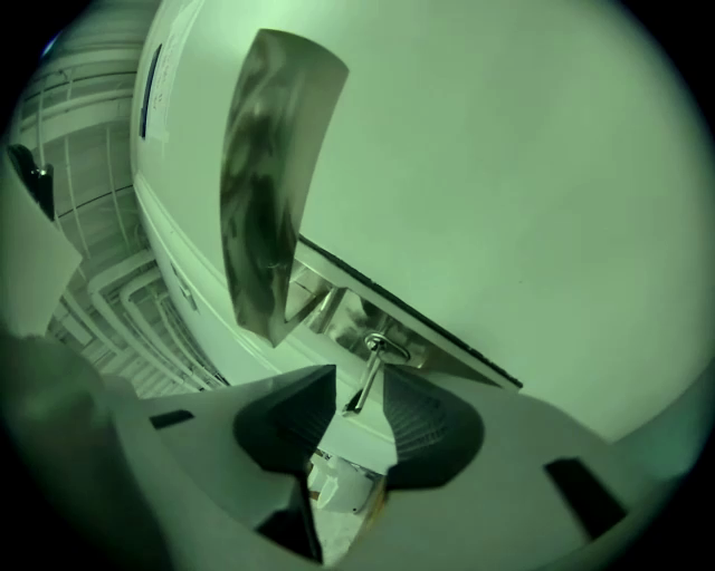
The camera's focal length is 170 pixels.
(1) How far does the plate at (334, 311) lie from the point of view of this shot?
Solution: ~126 mm
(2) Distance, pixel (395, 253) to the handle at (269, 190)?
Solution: ~74 mm
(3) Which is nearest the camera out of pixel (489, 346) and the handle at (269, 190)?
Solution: the handle at (269, 190)
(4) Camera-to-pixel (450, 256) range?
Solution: ~84 mm
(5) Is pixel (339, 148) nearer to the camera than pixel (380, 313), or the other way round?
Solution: pixel (339, 148)
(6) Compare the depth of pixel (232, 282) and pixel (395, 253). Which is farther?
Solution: pixel (395, 253)
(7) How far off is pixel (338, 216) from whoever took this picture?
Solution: ~99 mm
